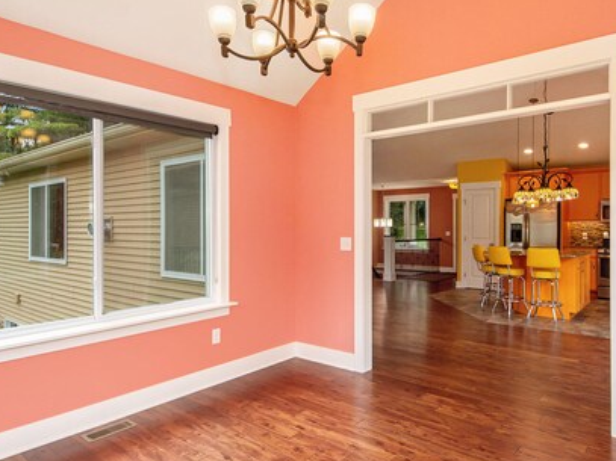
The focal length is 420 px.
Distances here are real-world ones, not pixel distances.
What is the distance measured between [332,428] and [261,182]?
2.36 metres

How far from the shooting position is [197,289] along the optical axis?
400 centimetres

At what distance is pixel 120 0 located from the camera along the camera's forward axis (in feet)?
9.62

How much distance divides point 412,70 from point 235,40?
1.54 m

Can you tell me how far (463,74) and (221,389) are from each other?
11.0ft

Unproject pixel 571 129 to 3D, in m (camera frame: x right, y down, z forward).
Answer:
(4.46, -1.72, 6.66)

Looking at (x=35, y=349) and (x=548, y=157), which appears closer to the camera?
(x=35, y=349)

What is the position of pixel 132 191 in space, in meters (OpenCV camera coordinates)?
(-1.44, -0.33, 3.61)

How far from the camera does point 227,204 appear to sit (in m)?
3.95

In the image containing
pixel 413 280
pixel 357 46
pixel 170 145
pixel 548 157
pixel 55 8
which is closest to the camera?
pixel 357 46

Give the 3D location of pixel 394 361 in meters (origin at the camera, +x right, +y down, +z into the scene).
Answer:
(0.91, 1.35, 4.29)

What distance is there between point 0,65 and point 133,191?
1221 millimetres

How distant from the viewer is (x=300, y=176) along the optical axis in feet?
14.8

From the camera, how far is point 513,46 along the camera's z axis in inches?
118

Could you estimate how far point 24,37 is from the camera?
2.81m

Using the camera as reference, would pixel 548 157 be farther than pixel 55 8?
Yes

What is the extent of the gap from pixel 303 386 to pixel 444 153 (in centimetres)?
664

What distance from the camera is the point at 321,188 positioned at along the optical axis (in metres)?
4.32

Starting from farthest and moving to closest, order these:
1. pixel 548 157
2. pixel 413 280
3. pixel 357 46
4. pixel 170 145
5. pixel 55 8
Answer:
pixel 413 280
pixel 548 157
pixel 170 145
pixel 55 8
pixel 357 46

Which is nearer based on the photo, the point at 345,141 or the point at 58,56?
the point at 58,56

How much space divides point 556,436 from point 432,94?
2712 millimetres

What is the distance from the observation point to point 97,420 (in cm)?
315

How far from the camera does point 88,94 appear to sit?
3.08 metres
